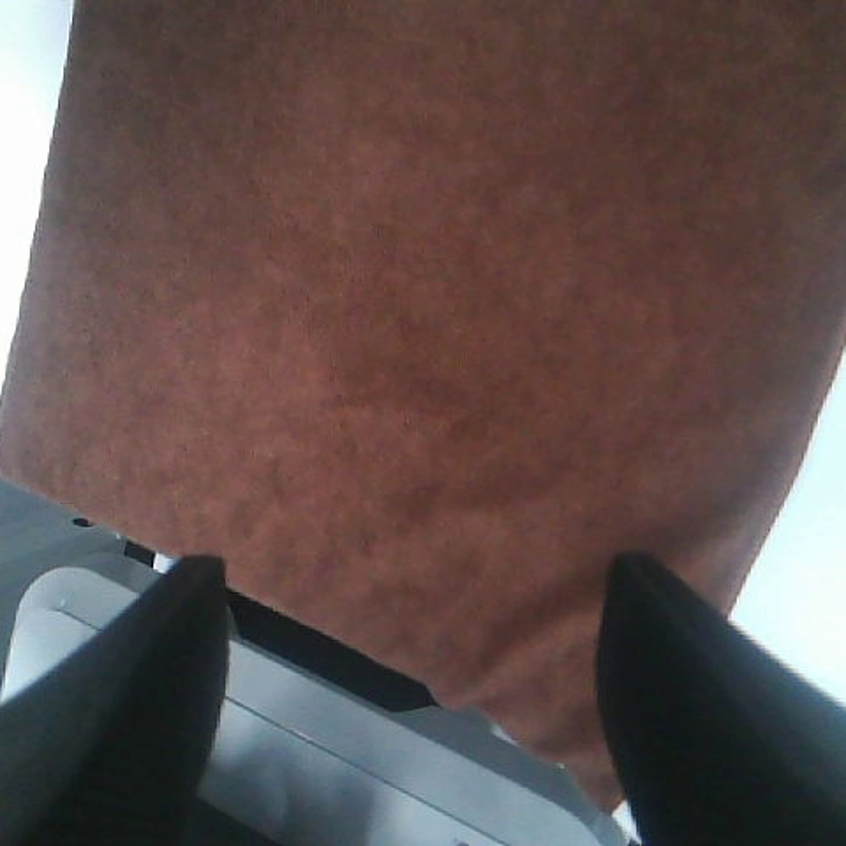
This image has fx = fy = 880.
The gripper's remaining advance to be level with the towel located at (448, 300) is 180 millimeters.
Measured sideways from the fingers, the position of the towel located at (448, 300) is 15 millimeters right.
